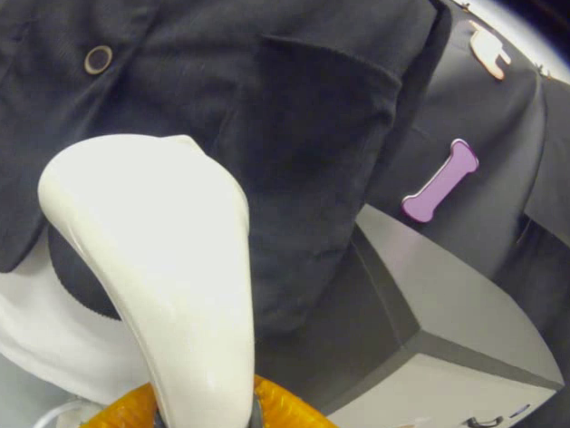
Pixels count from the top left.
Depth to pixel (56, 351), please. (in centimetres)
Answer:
15.5
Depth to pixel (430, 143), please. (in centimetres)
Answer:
64.7
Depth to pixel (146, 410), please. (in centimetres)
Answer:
7.6
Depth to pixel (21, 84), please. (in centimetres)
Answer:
11.5
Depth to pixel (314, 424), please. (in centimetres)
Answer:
7.8
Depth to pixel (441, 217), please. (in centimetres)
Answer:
76.8
